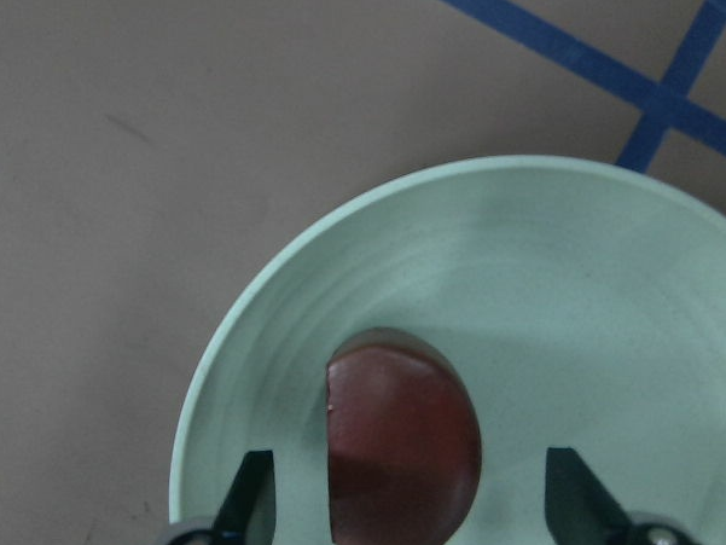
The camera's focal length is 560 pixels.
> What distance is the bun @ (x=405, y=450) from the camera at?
0.154m.
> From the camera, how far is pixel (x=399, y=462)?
0.154m.
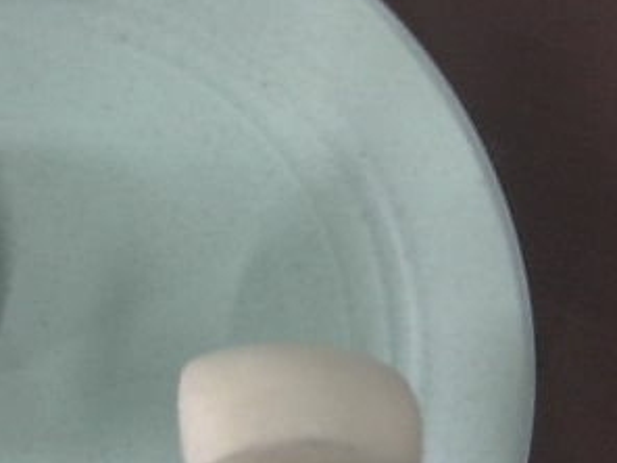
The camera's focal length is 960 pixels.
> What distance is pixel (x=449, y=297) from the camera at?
0.193m.
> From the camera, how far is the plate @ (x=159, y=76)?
0.192m.
